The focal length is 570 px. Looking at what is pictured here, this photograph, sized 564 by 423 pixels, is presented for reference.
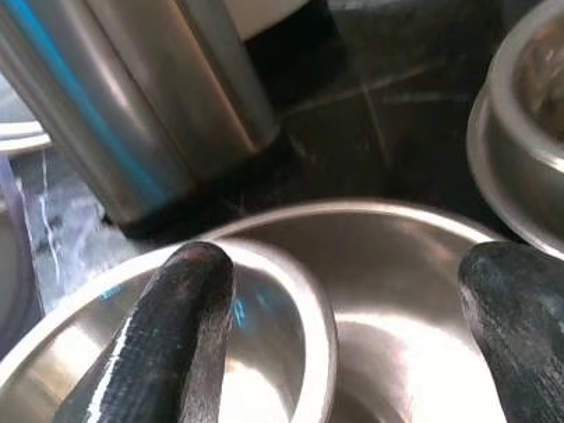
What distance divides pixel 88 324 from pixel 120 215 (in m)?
0.12

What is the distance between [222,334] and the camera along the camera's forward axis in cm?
8.8

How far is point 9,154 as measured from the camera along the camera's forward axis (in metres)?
0.43

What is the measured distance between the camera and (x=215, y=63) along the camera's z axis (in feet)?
0.89

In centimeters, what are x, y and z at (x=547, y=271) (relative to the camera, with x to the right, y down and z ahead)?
(3.8, 0.8, 7.7)

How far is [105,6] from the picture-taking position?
0.24 m

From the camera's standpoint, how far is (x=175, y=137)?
0.918 ft

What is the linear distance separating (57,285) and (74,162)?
2.55 inches

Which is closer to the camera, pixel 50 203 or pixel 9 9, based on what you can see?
pixel 9 9

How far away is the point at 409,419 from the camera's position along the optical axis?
0.499ft

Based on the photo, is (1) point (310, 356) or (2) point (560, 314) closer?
(2) point (560, 314)

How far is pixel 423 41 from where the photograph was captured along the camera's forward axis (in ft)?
1.12

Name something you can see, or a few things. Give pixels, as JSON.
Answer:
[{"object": "smaller bowl", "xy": [274, 358]}]

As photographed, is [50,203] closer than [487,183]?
No

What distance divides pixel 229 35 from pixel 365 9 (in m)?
0.19

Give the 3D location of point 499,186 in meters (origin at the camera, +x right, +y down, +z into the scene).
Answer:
(0.067, -0.008, 0.170)

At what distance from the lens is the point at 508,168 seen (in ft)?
0.58

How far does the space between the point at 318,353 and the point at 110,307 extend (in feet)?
0.28
